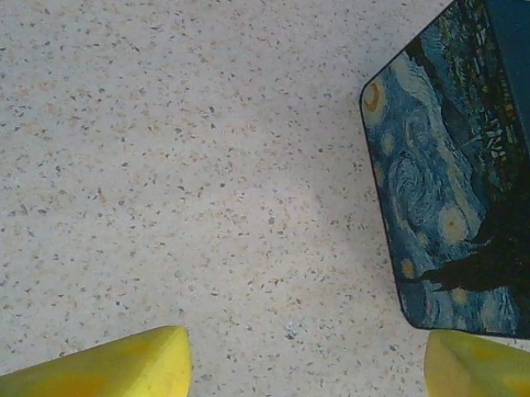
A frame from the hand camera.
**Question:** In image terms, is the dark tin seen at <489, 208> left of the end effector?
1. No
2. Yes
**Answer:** 1.

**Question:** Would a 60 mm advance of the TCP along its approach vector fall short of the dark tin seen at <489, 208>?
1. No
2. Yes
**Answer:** 2.

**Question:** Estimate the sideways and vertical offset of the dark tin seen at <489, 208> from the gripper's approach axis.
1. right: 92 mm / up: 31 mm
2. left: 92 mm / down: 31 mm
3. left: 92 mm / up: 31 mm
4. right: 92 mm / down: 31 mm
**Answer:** 4.

